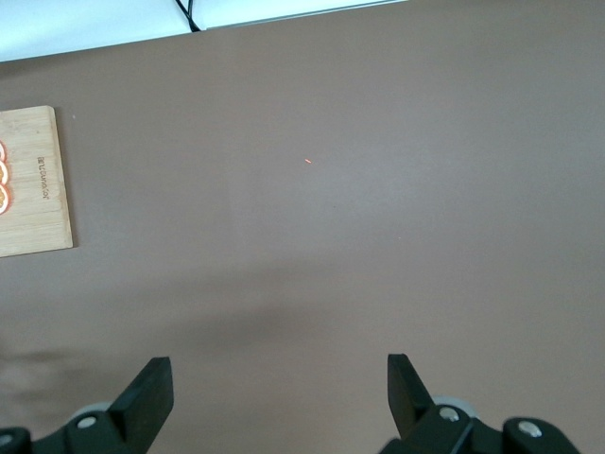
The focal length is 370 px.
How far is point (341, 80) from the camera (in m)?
0.594
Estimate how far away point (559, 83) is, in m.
0.583
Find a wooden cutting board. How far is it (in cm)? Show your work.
Pixel: (34, 217)
Endpoints: (17, 110), (36, 251)
Span in pixels = sqrt((36 - 17)^2 + (251 - 110)^2) = 142 px
Real span: about 23.6 cm
Distance = focal length * real span / span in pixels = 370 * 23.6 / 142 = 61.5 cm
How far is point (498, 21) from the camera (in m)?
0.584
